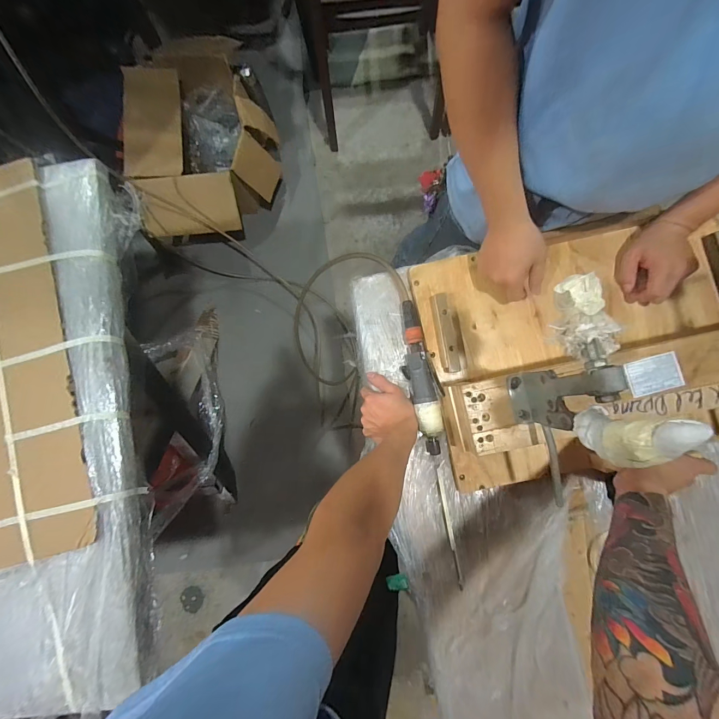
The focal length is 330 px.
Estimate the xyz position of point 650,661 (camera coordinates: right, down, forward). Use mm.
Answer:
(232, 241, 262)

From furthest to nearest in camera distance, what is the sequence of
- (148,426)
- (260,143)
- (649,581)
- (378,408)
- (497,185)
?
(260,143), (148,426), (378,408), (497,185), (649,581)

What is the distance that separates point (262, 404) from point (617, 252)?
1.261 meters

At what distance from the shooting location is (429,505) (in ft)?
1.824

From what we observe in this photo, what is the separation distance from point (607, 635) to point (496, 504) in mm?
264

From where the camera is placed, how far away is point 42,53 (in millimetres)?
1203

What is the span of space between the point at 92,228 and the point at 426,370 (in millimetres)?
683

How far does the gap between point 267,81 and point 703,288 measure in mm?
1711

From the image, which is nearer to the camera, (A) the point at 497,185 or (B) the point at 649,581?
(B) the point at 649,581

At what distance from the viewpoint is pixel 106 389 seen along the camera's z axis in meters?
0.596

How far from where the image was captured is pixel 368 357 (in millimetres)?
588

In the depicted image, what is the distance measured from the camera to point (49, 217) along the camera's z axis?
2.035 ft

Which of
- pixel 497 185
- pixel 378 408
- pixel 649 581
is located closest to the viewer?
pixel 649 581

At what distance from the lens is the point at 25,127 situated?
0.867 m

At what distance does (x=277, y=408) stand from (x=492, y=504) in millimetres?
1043

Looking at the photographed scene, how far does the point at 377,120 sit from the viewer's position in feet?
4.480

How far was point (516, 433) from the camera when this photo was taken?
462mm

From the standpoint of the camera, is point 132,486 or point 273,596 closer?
point 273,596

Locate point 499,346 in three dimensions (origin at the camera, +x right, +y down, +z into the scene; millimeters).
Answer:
(236, -23, 555)

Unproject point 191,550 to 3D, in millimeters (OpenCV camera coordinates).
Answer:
(-680, 772, 1326)

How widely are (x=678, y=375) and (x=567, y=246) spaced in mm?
256

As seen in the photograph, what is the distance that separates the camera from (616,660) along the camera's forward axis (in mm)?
268

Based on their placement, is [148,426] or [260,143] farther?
[260,143]
